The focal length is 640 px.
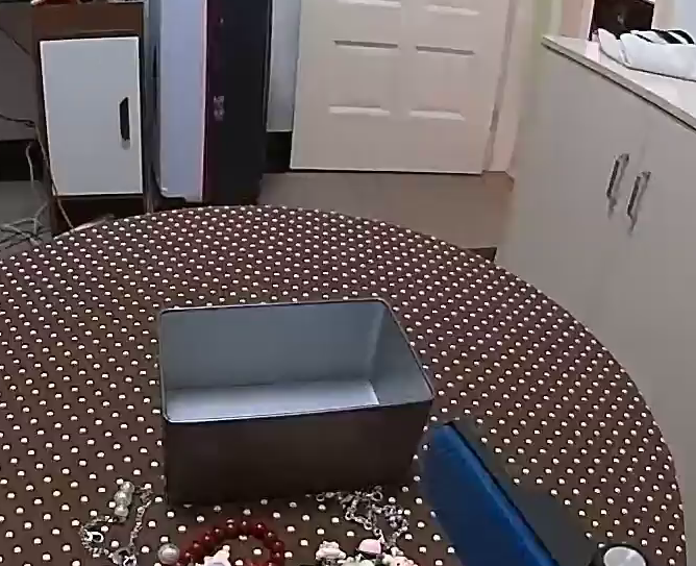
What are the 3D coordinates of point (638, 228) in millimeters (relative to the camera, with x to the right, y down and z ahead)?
(571, -93, 1147)

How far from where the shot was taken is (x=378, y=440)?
34.0 cm

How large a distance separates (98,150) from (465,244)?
1202 millimetres

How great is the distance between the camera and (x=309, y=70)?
2.200 m

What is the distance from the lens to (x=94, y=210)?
176.5 centimetres

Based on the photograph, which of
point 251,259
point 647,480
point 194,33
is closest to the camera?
point 647,480

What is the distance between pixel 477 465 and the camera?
9.8cm

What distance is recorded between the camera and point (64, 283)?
479 mm

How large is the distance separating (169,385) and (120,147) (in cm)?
141.8

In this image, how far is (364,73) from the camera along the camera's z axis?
2258mm

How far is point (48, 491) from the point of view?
31.5 centimetres

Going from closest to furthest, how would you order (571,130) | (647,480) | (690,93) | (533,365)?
(647,480), (533,365), (690,93), (571,130)

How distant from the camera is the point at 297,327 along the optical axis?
1.296 ft

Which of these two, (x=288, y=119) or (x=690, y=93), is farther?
(x=288, y=119)

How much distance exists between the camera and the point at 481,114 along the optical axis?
2.477m

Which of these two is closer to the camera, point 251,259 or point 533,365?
point 533,365

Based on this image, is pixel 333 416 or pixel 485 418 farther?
pixel 485 418

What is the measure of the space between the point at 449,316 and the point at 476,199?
198.8 centimetres

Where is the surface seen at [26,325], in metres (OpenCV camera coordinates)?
(-0.234, 0.034, 0.427)

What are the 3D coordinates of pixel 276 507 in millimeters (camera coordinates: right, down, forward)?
(-35, 125, 340)

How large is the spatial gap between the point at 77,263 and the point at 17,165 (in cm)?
191.5

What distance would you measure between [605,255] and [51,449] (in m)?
1.164

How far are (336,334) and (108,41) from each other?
1.370 meters
